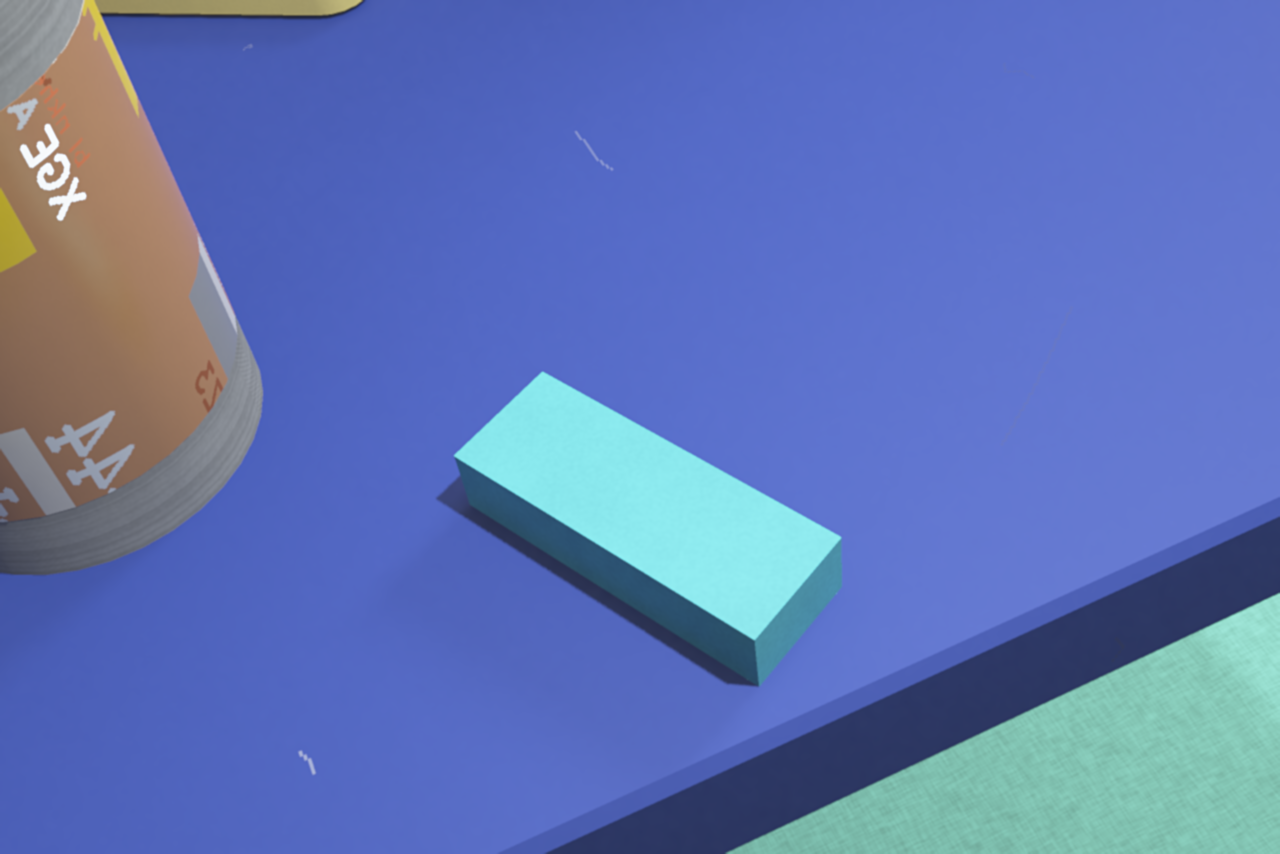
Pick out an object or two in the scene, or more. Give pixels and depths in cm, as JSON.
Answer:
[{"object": "block", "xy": [653, 525], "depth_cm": 22.6}]

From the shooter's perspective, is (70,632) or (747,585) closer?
(747,585)

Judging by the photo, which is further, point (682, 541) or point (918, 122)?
point (918, 122)

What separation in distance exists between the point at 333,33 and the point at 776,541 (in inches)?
7.16

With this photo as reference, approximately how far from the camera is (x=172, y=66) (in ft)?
1.111

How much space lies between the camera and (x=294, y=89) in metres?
0.328

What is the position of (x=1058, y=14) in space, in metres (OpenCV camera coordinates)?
(0.087, -0.086, 0.315)

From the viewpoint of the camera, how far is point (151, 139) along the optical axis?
9.02 inches

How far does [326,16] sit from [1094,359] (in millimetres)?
192

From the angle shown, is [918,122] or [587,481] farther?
[918,122]

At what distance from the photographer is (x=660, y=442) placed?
0.774ft

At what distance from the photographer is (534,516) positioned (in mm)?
234

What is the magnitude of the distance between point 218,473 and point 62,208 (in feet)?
0.202

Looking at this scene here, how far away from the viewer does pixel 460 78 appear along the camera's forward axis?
0.324 m

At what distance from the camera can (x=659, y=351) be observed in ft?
0.873

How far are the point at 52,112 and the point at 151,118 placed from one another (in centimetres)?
13.2

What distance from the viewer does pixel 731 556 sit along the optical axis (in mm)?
221

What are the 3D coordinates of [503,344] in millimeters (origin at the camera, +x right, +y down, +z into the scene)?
(-25, -15, 272)
